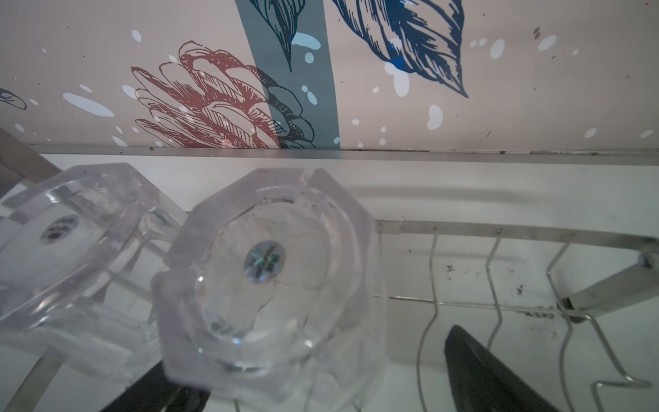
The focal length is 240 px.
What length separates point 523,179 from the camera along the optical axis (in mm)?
238

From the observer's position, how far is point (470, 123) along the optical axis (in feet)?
0.878

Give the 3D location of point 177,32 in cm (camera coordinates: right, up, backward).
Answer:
(-16.1, 17.3, -24.9)

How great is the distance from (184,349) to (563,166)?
34.1cm

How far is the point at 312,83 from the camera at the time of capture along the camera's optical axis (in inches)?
10.49

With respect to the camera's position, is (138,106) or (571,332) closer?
(571,332)

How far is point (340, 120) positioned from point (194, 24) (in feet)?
0.583

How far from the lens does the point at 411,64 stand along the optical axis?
236mm

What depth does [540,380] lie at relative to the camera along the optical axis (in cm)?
15.5

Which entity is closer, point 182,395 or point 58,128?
point 182,395

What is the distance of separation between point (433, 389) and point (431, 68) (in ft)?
0.849

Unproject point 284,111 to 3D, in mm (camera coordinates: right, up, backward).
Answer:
(-56, 113, -298)

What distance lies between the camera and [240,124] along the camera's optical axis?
1.061ft

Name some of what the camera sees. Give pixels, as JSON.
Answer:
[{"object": "clear tumbler", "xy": [272, 283]}]

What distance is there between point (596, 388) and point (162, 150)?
1.685 feet

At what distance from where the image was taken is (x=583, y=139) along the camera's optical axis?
25.9 centimetres

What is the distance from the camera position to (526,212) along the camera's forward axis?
218 mm

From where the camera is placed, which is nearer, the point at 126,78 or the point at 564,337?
the point at 564,337
